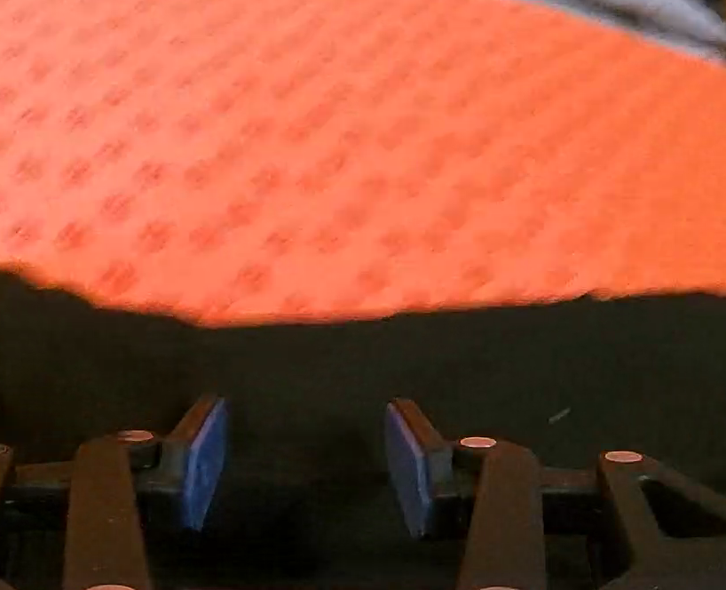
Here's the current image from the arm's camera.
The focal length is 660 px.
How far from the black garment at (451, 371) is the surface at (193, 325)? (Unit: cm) approx 8.0 cm
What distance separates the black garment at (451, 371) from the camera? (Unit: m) About 0.206 m from the camera.
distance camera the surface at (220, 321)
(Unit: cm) The surface at (220, 321) sits about 19.4 cm away.
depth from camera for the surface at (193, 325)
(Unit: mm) 186 mm.
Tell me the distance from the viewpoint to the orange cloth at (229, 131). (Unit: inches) That's 10.1 in.
